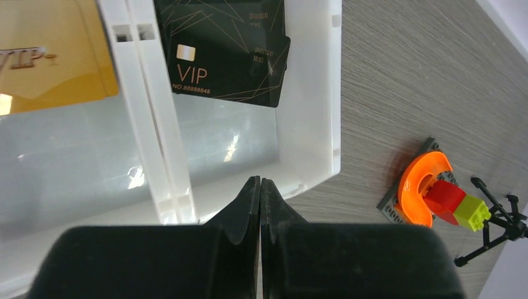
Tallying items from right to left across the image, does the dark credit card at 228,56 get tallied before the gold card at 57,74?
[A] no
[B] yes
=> B
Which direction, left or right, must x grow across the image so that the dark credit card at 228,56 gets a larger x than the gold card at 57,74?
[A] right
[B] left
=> A
